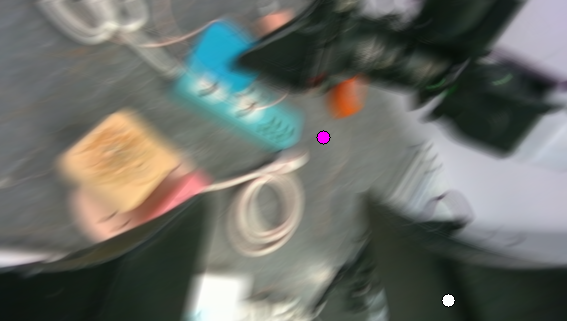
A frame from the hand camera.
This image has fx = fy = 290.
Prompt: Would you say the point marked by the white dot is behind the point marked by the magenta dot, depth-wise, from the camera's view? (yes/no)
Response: No.

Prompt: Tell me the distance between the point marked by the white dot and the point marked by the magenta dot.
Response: 405 millimetres.

